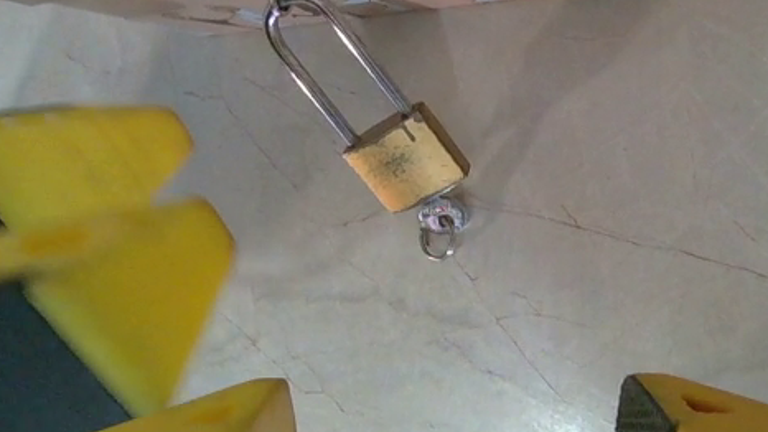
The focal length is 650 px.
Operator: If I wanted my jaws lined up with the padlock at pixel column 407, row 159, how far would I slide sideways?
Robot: Left by 13 mm
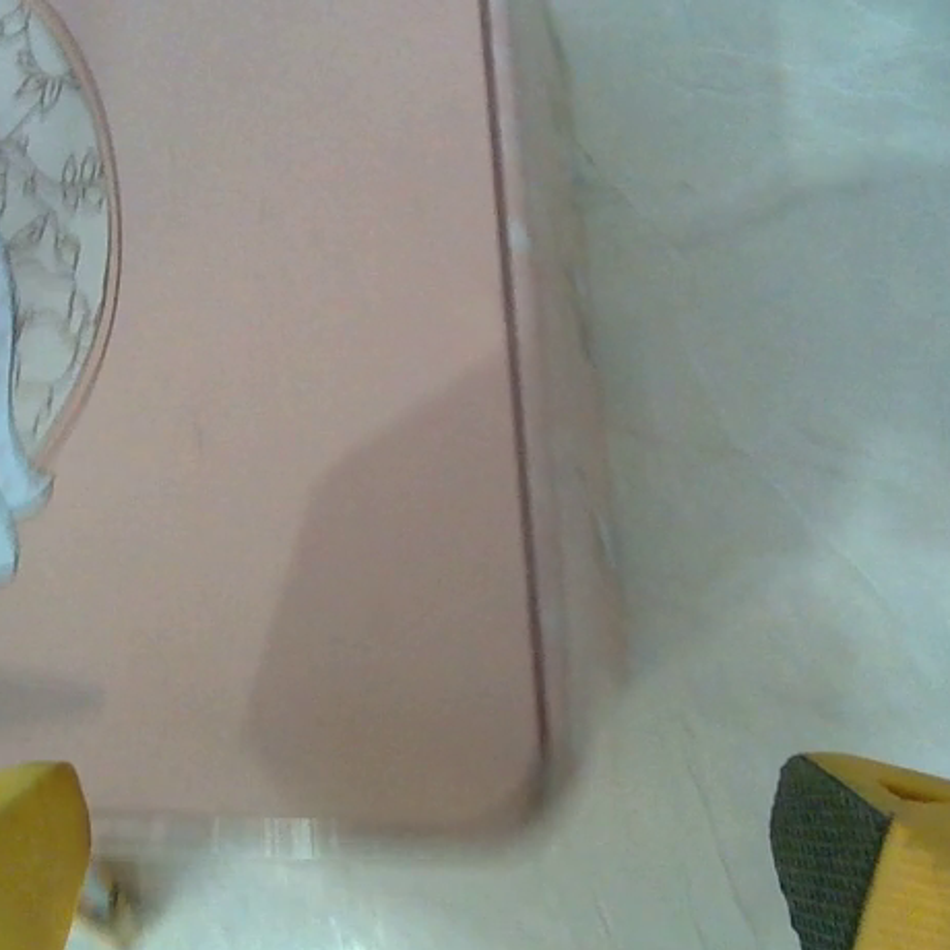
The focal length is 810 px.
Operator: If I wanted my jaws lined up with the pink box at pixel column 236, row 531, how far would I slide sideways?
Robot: Left by 29 mm
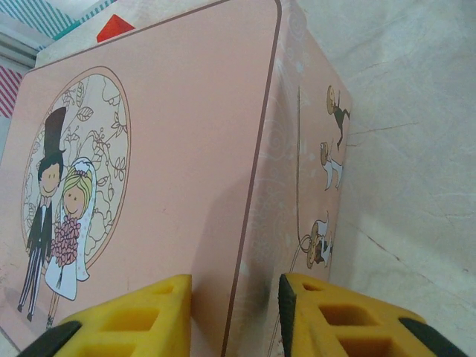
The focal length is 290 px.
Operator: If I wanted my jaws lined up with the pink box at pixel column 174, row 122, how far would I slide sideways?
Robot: Left by 25 mm
